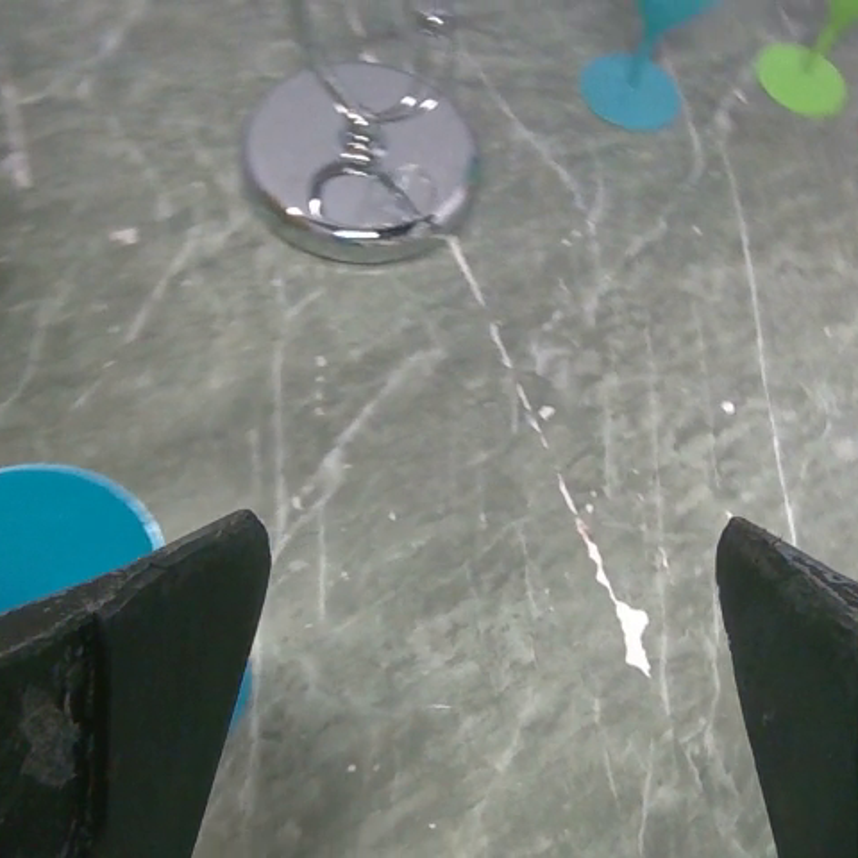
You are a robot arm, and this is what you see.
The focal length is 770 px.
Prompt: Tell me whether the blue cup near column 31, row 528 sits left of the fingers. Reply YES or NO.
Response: YES

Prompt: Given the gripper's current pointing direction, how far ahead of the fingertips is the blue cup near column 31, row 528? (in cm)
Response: 4.2 cm

